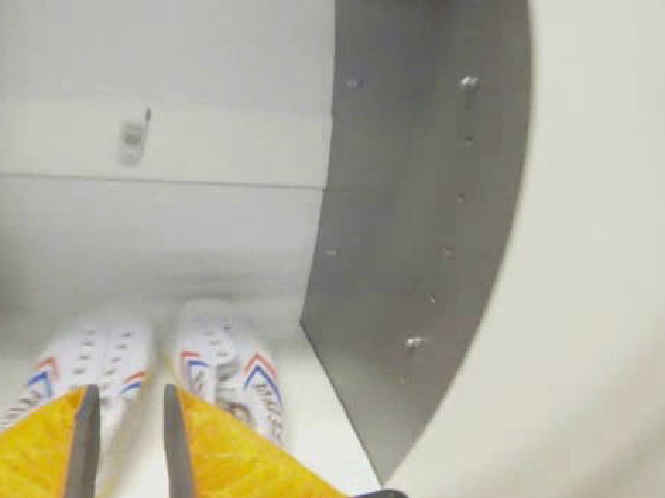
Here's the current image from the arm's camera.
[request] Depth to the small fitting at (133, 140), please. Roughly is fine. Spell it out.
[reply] Thirty-six centimetres.
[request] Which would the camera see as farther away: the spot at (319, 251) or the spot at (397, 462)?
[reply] The spot at (319, 251).
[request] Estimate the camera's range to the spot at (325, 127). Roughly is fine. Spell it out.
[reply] Forty centimetres.
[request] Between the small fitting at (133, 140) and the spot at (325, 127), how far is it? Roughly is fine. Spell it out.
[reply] Seventeen centimetres.
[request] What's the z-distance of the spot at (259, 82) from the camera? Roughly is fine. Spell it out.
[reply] Thirty-eight centimetres.
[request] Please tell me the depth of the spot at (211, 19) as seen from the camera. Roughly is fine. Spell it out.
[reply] Thirty-five centimetres.
